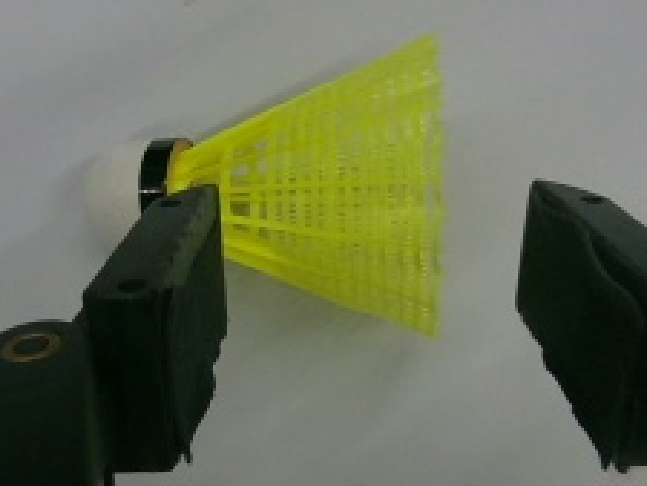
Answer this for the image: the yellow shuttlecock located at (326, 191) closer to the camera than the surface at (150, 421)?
No
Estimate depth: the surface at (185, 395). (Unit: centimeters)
8.2 centimeters
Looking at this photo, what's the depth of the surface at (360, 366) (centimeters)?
16.0 centimeters
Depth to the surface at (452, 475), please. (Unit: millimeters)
157 millimeters
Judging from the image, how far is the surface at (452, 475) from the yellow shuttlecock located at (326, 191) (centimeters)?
8.5 centimeters
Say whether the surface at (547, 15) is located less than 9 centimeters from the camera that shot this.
No
